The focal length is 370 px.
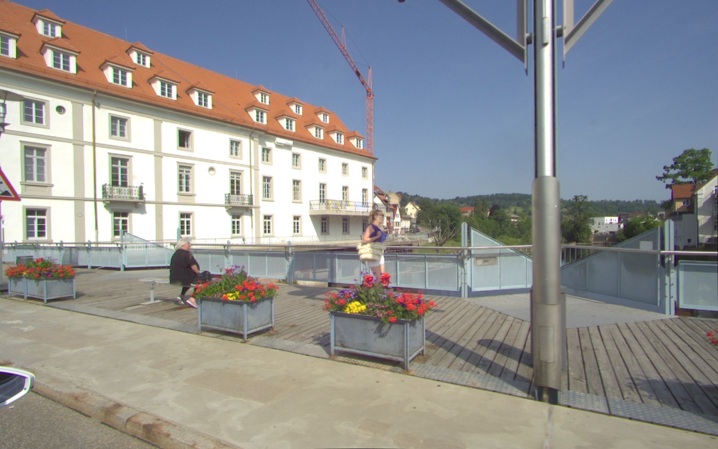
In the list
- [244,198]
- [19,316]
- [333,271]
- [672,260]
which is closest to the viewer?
[672,260]

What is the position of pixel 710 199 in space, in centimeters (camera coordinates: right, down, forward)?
(6063, -527, 6346)

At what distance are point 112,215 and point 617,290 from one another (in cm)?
2855

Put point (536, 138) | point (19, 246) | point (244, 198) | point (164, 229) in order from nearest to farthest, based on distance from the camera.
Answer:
1. point (536, 138)
2. point (19, 246)
3. point (164, 229)
4. point (244, 198)

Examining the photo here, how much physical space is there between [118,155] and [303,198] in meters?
17.4

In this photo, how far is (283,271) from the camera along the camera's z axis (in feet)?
31.9

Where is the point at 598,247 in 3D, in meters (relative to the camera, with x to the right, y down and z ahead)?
(4.47, 0.30, 6.87)

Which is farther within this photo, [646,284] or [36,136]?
[36,136]

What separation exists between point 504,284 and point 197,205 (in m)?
27.6

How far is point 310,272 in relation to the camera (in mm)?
9266

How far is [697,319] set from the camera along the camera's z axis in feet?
18.5

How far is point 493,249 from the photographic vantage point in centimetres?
730

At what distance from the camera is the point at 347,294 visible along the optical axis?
315 inches

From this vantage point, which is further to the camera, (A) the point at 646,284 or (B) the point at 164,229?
(B) the point at 164,229

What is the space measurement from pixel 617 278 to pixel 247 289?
645cm

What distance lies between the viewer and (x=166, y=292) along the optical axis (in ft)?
27.8

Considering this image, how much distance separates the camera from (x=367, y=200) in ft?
156

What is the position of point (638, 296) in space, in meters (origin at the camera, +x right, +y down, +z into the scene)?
(4.80, 1.08, 6.31)

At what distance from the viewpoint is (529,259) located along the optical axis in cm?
778

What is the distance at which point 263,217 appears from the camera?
1385 inches

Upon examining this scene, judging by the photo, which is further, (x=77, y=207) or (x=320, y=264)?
(x=77, y=207)

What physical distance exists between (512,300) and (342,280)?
12.4 ft

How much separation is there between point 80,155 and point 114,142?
7.31 feet
